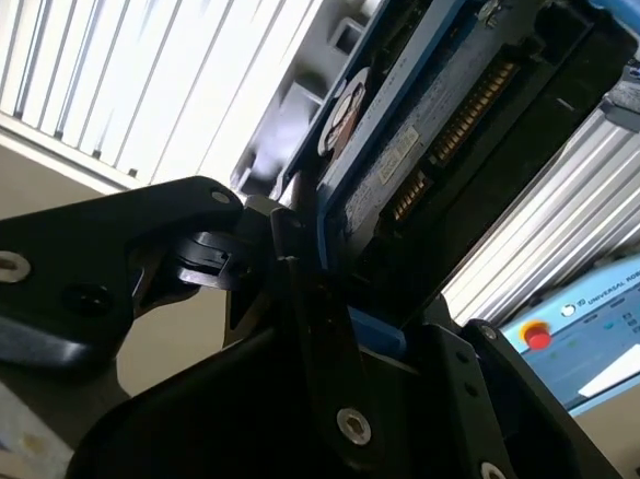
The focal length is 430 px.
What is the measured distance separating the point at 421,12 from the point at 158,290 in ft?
0.373

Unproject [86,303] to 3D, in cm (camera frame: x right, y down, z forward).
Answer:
(-3.5, 1.0, 6.4)

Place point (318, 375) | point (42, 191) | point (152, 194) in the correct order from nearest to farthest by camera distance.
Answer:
point (318, 375)
point (152, 194)
point (42, 191)

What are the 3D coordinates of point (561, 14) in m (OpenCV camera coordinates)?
(0.045, -0.042, 0.080)

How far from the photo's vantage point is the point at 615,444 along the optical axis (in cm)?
198.4

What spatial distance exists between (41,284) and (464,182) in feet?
0.260

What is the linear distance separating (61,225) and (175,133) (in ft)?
1.329

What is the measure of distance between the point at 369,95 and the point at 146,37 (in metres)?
0.344

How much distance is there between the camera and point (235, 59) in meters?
0.413

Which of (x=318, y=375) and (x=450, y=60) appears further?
(x=450, y=60)

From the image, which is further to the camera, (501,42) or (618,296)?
(618,296)

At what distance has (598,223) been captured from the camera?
0.506m

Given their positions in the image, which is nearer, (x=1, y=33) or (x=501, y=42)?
(x=501, y=42)

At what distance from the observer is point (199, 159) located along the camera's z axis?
46.4 cm

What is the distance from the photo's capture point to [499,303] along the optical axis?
56.5cm

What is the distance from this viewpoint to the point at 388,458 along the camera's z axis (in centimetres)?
6.9

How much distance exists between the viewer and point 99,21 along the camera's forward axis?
0.397 meters

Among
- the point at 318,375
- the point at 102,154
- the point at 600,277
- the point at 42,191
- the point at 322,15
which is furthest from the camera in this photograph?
the point at 42,191

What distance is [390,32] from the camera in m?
0.153

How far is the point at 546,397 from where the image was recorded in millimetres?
97

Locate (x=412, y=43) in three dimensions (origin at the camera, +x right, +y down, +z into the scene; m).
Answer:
(0.026, -0.055, 0.120)

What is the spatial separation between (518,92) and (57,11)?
45.0 cm

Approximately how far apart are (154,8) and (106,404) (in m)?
0.421
